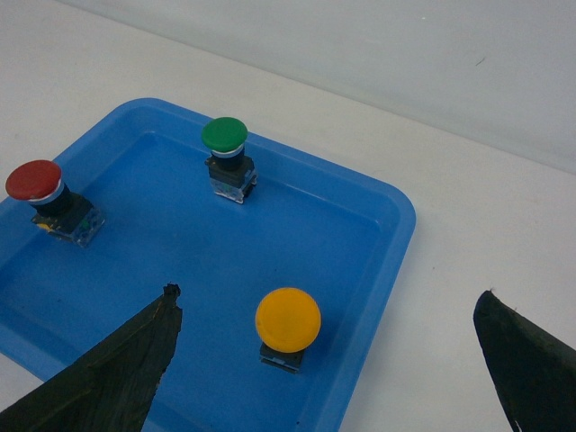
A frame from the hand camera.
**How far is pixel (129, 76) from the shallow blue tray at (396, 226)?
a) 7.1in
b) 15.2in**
b)

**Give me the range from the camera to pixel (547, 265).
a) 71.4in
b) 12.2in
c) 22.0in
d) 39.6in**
b)

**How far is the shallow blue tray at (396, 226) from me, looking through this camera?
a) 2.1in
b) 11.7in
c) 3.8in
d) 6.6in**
b)

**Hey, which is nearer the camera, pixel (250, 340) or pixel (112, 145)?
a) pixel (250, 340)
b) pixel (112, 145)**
a)

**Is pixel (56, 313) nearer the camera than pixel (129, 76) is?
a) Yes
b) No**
a)

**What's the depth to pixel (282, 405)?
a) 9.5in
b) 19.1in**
a)

